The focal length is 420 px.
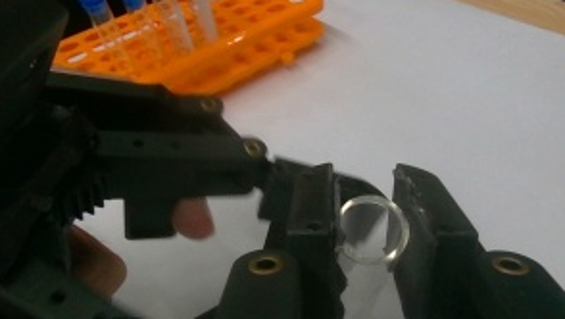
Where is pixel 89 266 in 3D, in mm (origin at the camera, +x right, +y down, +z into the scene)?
(-70, 39, 158)

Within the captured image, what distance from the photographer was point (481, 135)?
285mm

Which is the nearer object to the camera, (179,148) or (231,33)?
(179,148)

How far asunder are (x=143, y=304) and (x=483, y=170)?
8.88 inches

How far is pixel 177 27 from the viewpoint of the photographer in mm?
322

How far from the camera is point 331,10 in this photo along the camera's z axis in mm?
448

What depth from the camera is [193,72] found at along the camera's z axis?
338 mm

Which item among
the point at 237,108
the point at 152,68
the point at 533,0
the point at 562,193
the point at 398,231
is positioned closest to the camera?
the point at 398,231

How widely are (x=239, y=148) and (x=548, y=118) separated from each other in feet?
0.81

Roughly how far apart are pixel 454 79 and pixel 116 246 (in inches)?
11.07

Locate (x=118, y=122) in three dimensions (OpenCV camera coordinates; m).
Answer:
(-0.062, -0.014, 0.165)

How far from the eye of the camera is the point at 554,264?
0.686 feet

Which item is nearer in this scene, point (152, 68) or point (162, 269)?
point (162, 269)

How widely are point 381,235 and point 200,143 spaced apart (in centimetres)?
8.2

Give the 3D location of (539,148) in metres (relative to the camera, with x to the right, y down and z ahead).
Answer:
(0.173, -0.007, 0.266)

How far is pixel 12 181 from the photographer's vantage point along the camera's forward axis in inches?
4.71

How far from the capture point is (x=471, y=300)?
0.07 m

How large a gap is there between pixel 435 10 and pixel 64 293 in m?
0.42

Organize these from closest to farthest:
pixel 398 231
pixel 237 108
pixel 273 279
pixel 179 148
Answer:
1. pixel 273 279
2. pixel 398 231
3. pixel 179 148
4. pixel 237 108

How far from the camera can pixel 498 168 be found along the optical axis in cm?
26.1

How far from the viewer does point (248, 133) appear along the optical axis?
0.33 meters
